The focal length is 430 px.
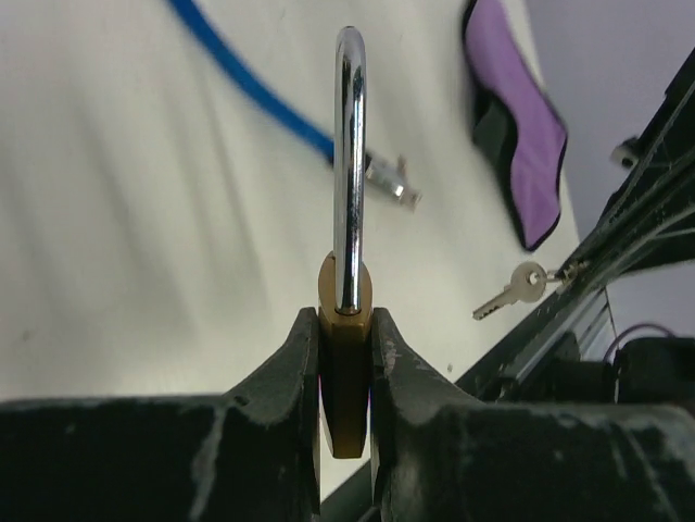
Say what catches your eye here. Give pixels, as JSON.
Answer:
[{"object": "small silver key", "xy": [513, 291]}]

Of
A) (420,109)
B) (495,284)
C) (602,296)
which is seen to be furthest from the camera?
(602,296)

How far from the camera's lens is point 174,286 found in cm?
20.8

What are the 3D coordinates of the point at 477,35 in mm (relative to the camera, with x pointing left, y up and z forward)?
(-135, 247, 462)

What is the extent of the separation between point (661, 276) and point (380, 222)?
58.8 centimetres

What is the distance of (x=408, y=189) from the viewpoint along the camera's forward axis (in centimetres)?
33.4

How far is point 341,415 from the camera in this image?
0.381ft

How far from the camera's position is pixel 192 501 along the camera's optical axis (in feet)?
0.099

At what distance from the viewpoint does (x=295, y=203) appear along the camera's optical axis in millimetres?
270

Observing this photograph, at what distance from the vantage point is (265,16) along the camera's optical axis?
0.272 metres

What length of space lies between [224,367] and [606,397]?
15.73 inches

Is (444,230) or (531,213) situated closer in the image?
(444,230)

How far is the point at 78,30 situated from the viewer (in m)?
0.192

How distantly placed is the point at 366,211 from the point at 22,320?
215 millimetres

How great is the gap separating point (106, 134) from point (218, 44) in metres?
0.083

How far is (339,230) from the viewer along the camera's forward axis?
0.351ft

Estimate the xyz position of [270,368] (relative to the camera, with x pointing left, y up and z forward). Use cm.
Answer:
(1.8, -2.3, 9.2)

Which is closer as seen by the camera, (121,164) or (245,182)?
(121,164)
